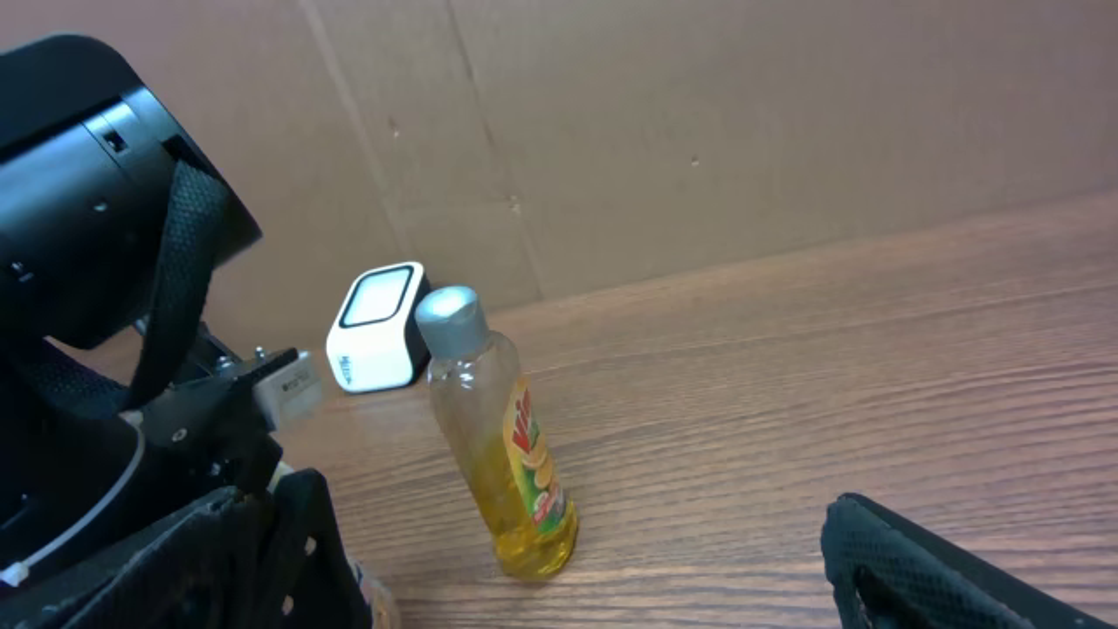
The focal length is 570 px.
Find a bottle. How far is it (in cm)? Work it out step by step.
Location: (476, 378)
Opposite edges: (451, 449), (534, 417)
Apparent span = √((534 − 451)² + (449 − 417)²) = 89 px
Real span ≈ 4.5 cm
Depth = focal length × real span ÷ apparent span = 570 × 4.5 ÷ 89 = 28.8 cm
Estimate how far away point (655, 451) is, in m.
0.379
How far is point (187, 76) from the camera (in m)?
0.607
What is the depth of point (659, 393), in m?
0.435
